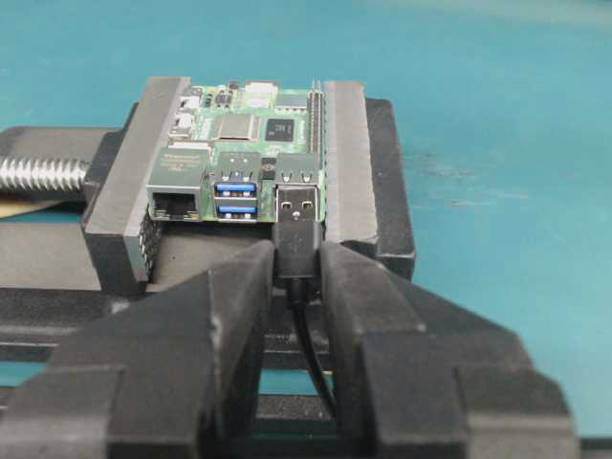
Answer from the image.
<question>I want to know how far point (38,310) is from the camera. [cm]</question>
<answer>21.4 centimeters</answer>
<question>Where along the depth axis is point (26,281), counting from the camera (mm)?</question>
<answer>210 millimeters</answer>
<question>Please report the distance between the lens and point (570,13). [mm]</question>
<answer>485 millimeters</answer>
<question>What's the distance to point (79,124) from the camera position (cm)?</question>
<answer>34.2 centimeters</answer>
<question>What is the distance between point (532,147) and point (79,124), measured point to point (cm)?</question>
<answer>24.7 centimeters</answer>
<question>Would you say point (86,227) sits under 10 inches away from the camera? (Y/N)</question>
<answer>Y</answer>
